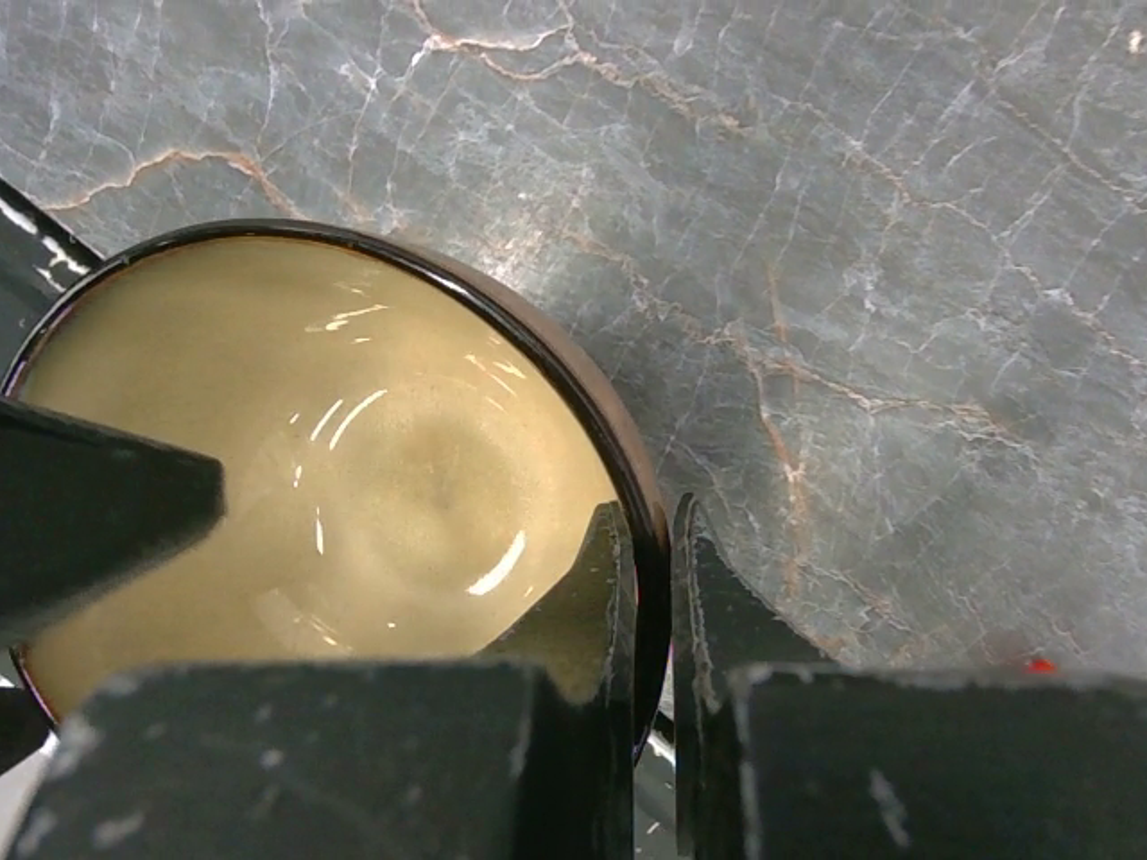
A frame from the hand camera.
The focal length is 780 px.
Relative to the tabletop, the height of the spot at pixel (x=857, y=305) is 0.0 cm.
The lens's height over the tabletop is 21.8 cm.
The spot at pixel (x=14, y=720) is 7.0 cm above the tabletop.
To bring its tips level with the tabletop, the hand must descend 7.0 cm.
